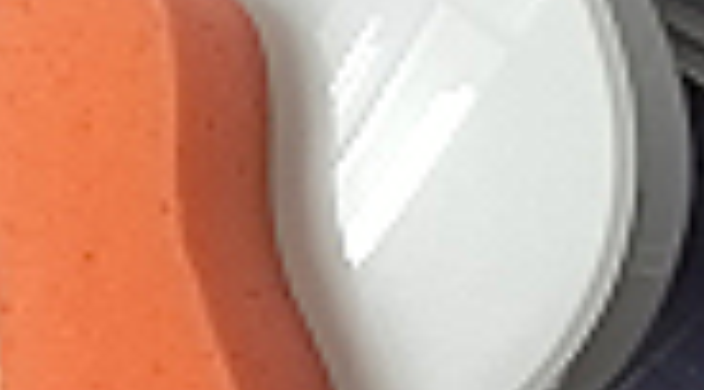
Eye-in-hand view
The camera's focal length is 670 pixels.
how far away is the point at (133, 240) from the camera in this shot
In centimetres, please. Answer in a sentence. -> The point at (133, 240) lies at roughly 21.4 cm from the camera.
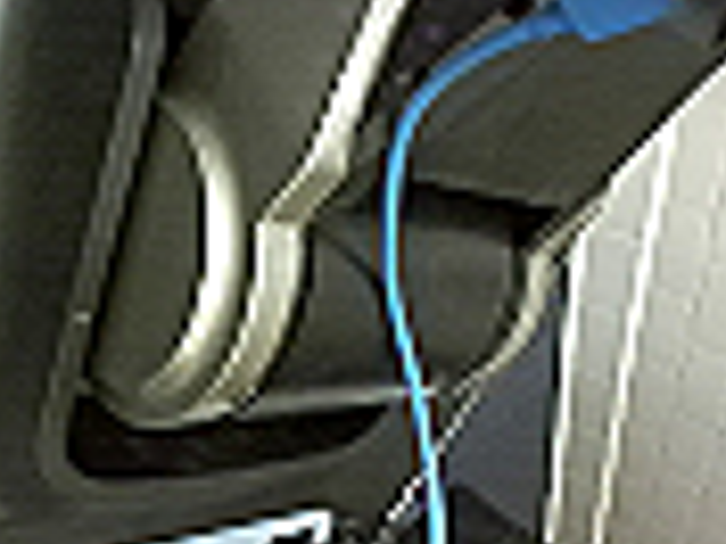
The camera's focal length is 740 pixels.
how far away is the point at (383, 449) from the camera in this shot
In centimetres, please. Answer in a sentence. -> The point at (383, 449) lies at roughly 45.3 cm from the camera.
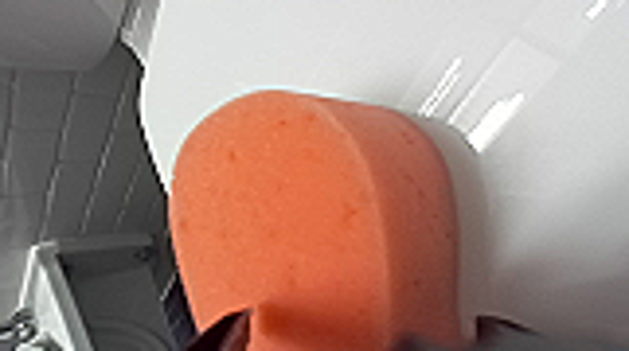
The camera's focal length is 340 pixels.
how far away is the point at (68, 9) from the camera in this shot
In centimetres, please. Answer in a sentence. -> The point at (68, 9) lies at roughly 37.0 cm from the camera.
